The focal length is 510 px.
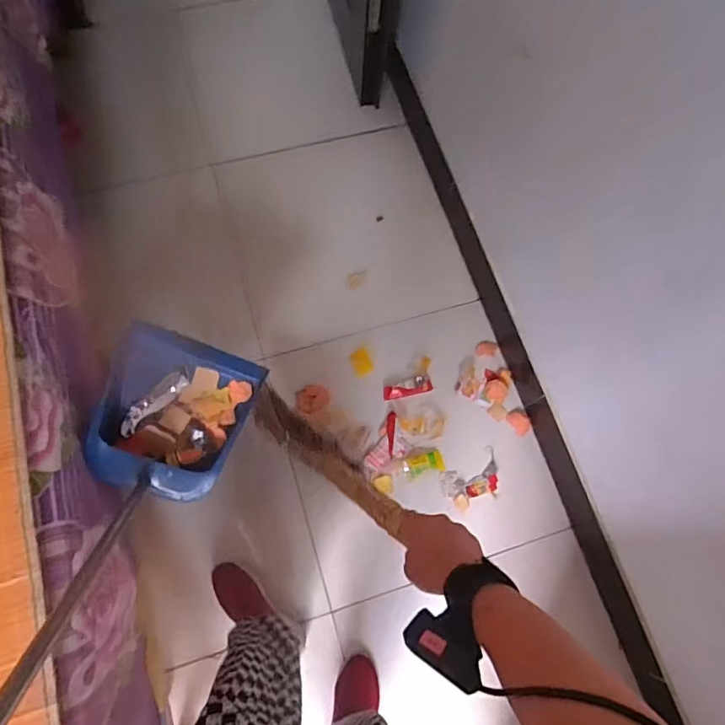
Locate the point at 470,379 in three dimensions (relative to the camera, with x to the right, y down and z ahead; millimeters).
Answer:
(280, 45, 1321)

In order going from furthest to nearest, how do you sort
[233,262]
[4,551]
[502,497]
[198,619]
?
[233,262]
[502,497]
[198,619]
[4,551]

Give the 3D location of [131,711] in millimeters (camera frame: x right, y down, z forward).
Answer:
(-326, 493, 722)

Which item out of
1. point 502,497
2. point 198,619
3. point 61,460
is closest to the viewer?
point 61,460

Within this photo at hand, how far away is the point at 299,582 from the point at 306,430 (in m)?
0.366

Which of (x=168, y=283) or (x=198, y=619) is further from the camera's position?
(x=168, y=283)

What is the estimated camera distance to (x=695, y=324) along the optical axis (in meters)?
0.733

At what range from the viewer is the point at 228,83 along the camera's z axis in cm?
166.3

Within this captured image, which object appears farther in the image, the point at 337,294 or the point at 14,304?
the point at 337,294

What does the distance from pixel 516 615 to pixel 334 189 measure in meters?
1.354

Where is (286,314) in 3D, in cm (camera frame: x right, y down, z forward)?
(-20.0, -12.5, 134.1)

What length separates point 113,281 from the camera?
3.813 ft

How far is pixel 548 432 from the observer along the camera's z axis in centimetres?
124.5

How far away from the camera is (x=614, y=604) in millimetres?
1134

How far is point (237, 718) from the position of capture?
2.125 ft

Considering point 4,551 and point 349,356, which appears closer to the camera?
point 4,551

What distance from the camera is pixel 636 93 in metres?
0.763

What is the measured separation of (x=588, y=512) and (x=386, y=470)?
1.531 feet

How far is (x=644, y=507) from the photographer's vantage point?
94.3 cm

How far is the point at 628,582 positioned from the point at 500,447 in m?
0.386

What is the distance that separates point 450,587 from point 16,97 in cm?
114.4

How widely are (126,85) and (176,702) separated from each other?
1.728 meters

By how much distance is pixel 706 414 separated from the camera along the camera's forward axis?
0.746 m
